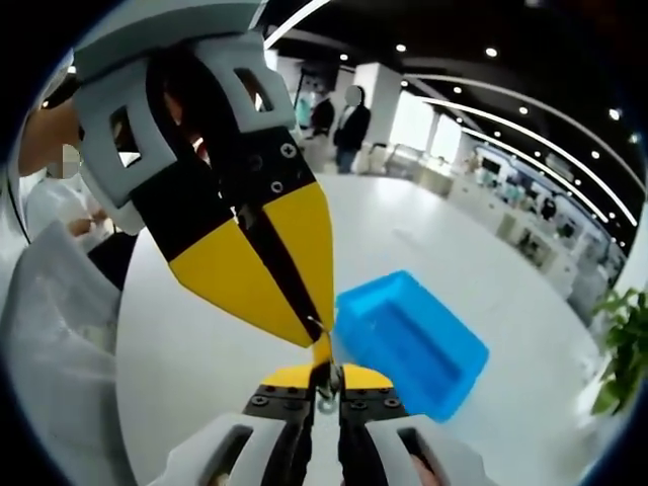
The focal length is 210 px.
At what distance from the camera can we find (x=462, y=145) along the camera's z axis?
4193mm

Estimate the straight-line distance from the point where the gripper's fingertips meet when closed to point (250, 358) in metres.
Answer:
0.121

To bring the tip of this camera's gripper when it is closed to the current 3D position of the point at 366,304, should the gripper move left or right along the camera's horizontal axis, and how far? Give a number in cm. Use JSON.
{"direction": "right", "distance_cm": 4.6}

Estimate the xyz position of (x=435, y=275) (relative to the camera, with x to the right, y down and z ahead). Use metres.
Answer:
(0.218, 0.039, 0.389)

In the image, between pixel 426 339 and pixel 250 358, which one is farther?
pixel 426 339

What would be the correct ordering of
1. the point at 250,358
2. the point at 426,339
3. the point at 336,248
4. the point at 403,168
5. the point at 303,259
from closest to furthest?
the point at 303,259
the point at 250,358
the point at 426,339
the point at 336,248
the point at 403,168

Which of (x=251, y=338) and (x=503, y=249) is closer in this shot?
(x=251, y=338)

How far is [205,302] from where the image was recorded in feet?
0.792

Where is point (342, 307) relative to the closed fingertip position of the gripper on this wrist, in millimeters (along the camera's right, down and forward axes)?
(13, -7, 98)

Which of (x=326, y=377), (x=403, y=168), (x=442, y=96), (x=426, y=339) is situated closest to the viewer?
(x=326, y=377)

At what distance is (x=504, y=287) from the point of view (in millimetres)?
410

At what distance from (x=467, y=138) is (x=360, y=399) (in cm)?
620.0

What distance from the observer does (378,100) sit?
284.7 centimetres

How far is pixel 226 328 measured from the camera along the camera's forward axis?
0.724ft

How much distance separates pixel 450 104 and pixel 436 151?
1.293 m

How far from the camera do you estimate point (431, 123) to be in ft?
12.600

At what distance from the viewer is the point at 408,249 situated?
0.451m

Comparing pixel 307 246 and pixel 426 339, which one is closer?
pixel 307 246

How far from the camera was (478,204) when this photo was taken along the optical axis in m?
1.951

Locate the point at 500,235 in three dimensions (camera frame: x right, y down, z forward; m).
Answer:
(2.112, -0.254, 1.966)

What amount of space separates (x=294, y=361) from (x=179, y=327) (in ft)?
0.471

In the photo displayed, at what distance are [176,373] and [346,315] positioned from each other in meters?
0.197

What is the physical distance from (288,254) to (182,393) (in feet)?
0.672

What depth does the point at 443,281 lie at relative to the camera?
37.8 cm

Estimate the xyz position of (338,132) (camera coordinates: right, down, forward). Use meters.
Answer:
(0.136, -1.449, 2.197)

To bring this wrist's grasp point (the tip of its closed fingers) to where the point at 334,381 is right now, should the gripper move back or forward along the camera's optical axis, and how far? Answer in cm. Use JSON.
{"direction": "back", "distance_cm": 3.5}

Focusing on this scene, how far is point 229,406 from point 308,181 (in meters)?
0.205
